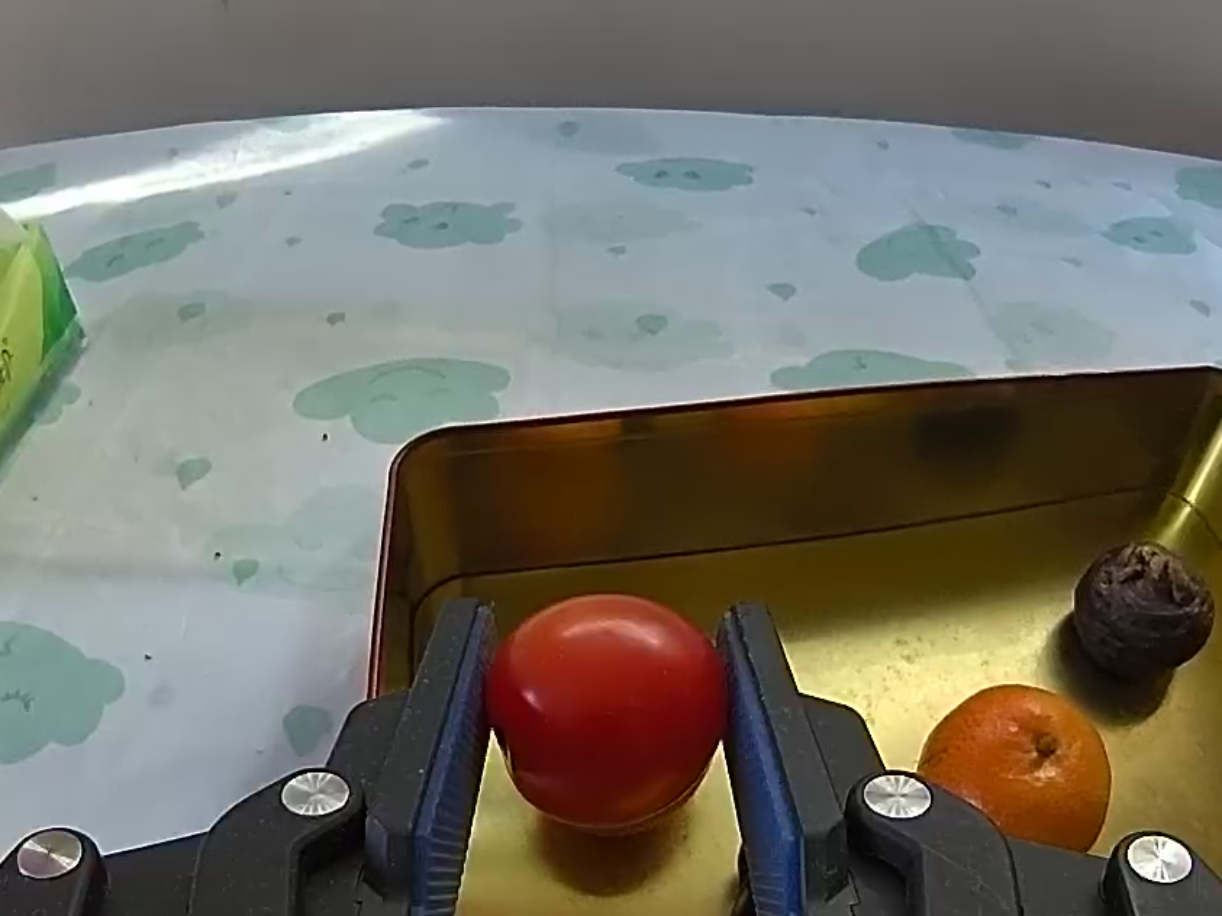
the red tomato @ x=600, y=690 width across - 1 in
the red tomato @ x=600, y=690 depth value - 4 in
the dark wrinkled round fruit @ x=1141, y=605 ↔ the red tomato @ x=600, y=690 distance - 6 in
